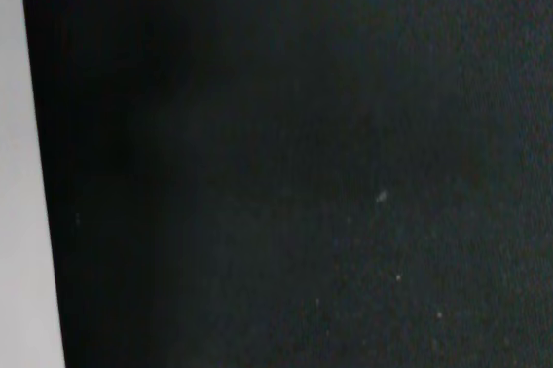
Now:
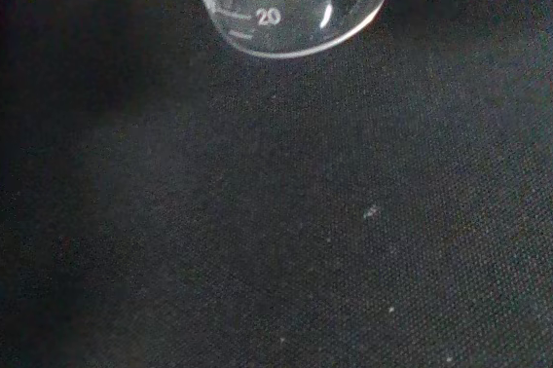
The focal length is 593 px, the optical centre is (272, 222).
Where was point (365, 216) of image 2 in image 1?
[377, 200]
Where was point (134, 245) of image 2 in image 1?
[191, 220]
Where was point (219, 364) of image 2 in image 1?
[270, 319]
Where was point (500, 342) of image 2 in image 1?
[477, 302]
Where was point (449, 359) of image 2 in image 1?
[439, 316]
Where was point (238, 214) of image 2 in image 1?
[272, 193]
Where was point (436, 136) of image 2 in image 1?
[434, 123]
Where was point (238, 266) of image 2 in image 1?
[276, 239]
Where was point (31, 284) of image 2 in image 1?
[113, 253]
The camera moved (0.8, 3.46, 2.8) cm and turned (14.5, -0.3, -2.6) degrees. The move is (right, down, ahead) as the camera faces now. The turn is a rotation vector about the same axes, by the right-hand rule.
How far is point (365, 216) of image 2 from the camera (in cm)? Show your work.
In image 1: (377, 200)
Lens distortion: small
Corrected for the turn = (377, 200) rotated by (-14.5, 0.3, 2.6) degrees = (380, 357)
Disparity in y = 357 - 216 = 141 px
Pixels from centre = 357 - 222 = 135 px
Depth = (focal length · move down - pixels from centre · move ahead) / disparity = (593 · 3.46 - 135 · 2.8) / 141 = (2051.78 - 378) / 141 = 1673.78 / 141 = 11.9 cm
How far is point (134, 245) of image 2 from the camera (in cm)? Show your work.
In image 1: (191, 220)
Lens distortion: small
Corrected for the turn = (191, 220) rotated by (-14.5, 0.3, 2.6) degrees = (188, 369)
Disparity in y = 369 - 245 = 124 px
Pixels from centre = 369 - 222 = 147 px
Depth = (focal length · move down - pixels from centre · move ahead) / disparity = (593 · 3.46 - 147 · 2.8) / 124 = (2051.78 - 411.6) / 124 = 1640.18 / 124 = 13.2 cm
